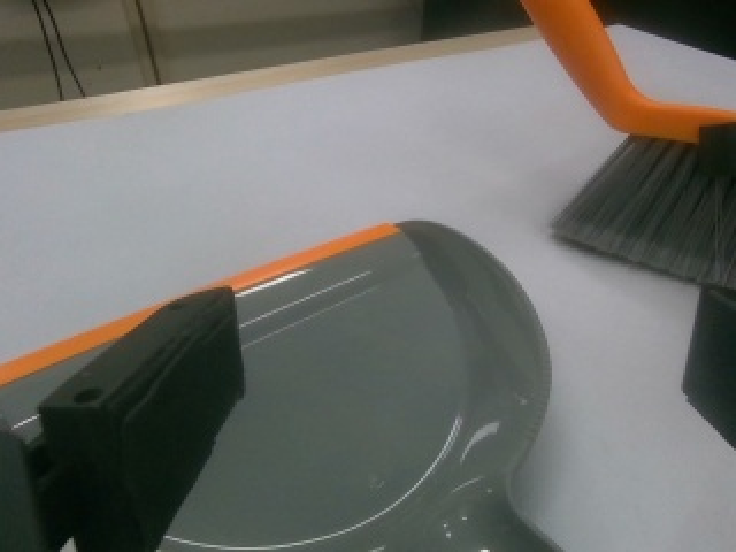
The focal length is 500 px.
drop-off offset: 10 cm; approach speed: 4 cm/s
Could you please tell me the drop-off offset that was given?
10 cm
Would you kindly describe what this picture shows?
A grey dustpan with an orange edge and a grey-bristled brush with an orange handle are on a pale tabletop, with dark gripper fingers in the foreground.
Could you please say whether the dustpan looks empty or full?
The dustpan looks empty.
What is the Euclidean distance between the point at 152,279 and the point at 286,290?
about 0.064 m
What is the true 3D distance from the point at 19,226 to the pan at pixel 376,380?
about 0.202 m
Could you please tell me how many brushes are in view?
Just one
